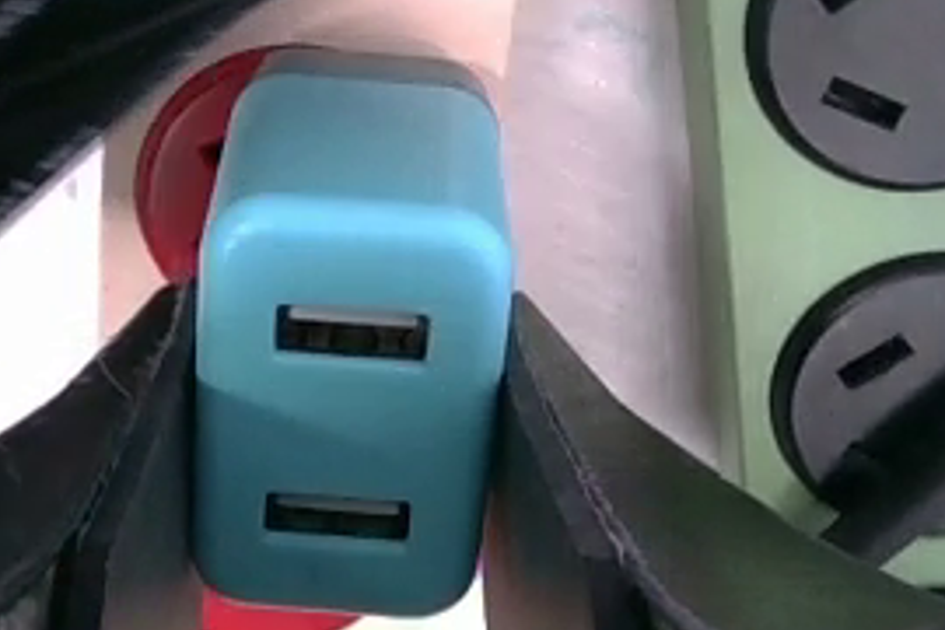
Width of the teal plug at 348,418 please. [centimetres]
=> 2.7
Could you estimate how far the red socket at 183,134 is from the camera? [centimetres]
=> 15.7
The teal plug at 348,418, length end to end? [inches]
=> 2.1
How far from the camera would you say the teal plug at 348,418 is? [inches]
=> 4.8
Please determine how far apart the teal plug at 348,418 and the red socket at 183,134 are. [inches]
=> 1.9
